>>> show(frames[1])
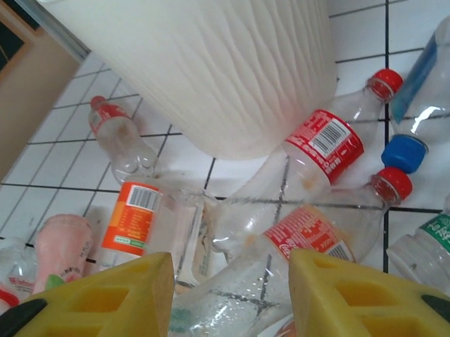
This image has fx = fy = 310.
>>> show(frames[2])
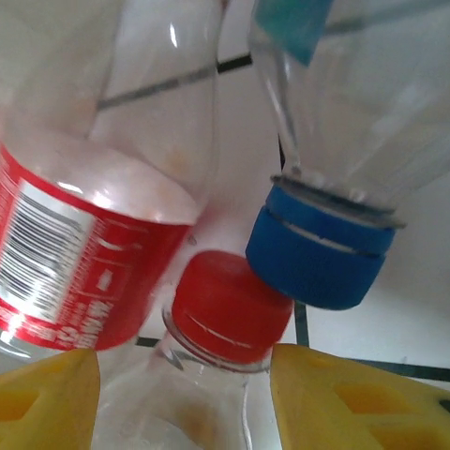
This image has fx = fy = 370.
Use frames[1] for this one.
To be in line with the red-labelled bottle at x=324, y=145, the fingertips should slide 8.7 cm right.
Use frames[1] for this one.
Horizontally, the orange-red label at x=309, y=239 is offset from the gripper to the right.
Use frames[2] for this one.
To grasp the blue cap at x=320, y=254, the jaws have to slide right.
